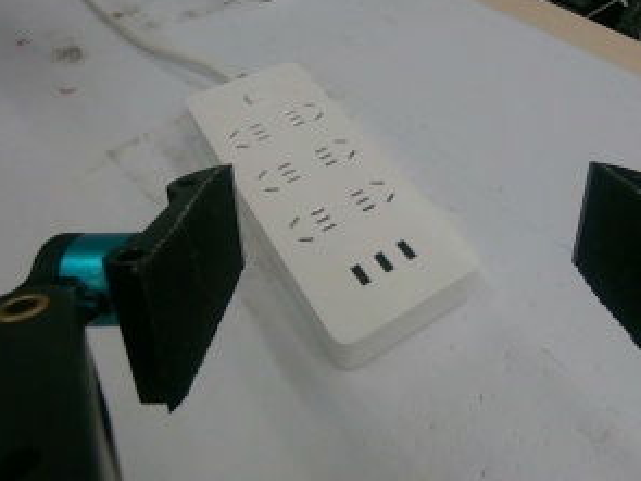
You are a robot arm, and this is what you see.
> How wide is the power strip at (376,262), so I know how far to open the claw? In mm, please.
82 millimeters
